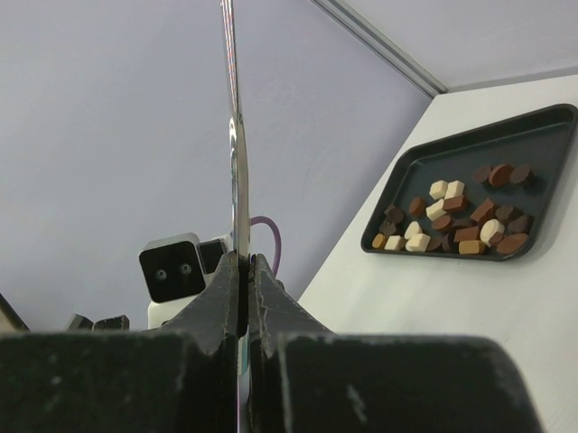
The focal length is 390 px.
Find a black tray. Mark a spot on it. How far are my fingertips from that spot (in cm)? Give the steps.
Where the fingertips would meet: pixel (244, 261), depth ≈ 15.0 cm
Black tray: pixel (526, 139), depth ≈ 57.4 cm
Ahead = object depth - fingertip depth = 57.4 - 15.0 = 42.4 cm
Right of the fingertips ≈ 41.2 cm
Down from the fingertips ≈ -13.3 cm
Distance = √(ahead² + right² + down²) = √(42.4² + 41.2² + (-13.3)²) = 60.6 cm
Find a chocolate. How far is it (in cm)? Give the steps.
Position in the image: (513, 243)
Edges: (502, 253), (523, 232)
Size in the image = √((523 - 502)² + (253 - 232)²) = 30 px
Physical size ≈ 3.5 cm
Distance from the camera = focal length × physical size / size in the image = 390 × 3.5 / 30 = 45.5 cm
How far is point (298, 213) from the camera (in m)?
0.908
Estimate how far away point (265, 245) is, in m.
0.911
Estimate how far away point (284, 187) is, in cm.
88.9
